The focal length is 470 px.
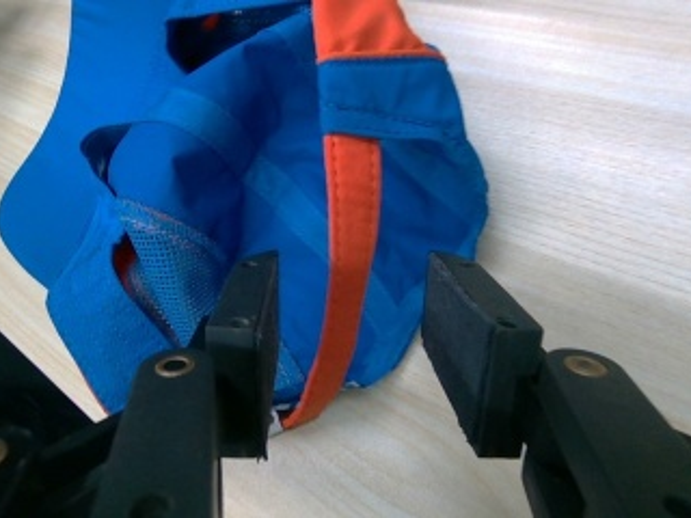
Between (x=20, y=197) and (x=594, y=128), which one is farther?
(x=20, y=197)

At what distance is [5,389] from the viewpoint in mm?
291

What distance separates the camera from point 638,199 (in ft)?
0.464

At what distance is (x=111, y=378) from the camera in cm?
16.7

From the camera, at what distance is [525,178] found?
0.155m

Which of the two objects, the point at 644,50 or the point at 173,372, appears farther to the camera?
the point at 644,50

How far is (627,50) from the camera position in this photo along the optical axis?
5.95 inches

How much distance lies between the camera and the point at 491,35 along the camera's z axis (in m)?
0.171

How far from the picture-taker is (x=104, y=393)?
0.167 metres

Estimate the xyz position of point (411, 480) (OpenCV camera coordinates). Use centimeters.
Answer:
(2.0, 6.9, 14.7)

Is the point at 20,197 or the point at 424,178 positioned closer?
the point at 424,178

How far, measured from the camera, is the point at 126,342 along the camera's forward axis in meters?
0.167

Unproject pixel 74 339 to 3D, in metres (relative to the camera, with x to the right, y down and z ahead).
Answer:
(-0.102, 0.030, 0.169)

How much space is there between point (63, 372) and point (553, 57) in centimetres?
24.4

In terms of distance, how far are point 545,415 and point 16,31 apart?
1.296ft

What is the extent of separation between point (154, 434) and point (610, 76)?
0.535 ft

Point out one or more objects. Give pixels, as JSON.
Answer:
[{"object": "orange band", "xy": [353, 206]}]

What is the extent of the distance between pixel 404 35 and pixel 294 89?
59 mm
